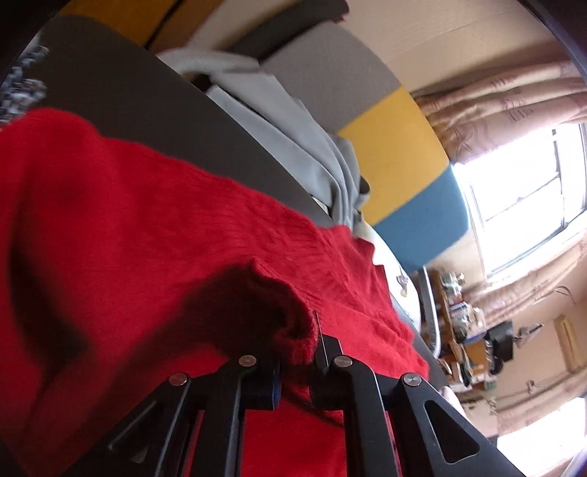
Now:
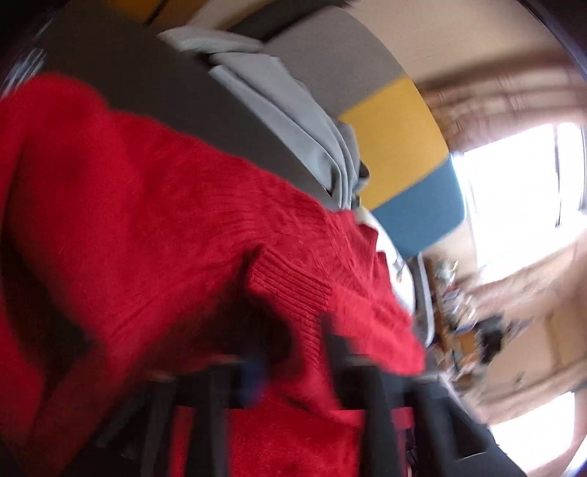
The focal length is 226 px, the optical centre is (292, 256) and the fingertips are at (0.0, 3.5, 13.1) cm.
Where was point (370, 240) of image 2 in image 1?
[366, 255]
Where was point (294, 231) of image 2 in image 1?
[282, 249]
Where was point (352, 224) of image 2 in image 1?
[347, 239]
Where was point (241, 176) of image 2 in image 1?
[229, 196]
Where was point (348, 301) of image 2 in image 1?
[342, 314]
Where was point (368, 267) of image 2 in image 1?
[364, 281]
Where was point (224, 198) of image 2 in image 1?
[212, 218]
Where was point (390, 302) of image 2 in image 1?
[389, 315]
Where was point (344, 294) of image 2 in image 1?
[337, 308]
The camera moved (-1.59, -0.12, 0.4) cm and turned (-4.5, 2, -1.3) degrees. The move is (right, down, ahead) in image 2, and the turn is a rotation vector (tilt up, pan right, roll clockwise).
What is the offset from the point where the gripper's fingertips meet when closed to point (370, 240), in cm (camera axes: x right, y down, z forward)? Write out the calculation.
In image 1: (366, 255)
Lens distortion: too large to triangulate
Estimated depth ≈ 29.5 cm
Right of the camera ≈ 10.6 cm
Down from the camera ≈ -2.2 cm
Offset = (right, down, depth) - fingertips = (10.6, -2.2, 29.5) - (0.0, 3.5, 13.1) = (10.6, -5.7, 16.4) cm
Between the fingers? no
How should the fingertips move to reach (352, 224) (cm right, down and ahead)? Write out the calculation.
In image 1: (347, 239)
Lens distortion: too large to triangulate
Estimated depth ≈ 29.0 cm
Right of the camera ≈ 7.9 cm
Down from the camera ≈ -4.3 cm
Offset = (right, down, depth) - fingertips = (7.9, -4.3, 29.0) - (0.0, 3.5, 13.1) = (7.9, -7.8, 15.9) cm
Between the fingers? no
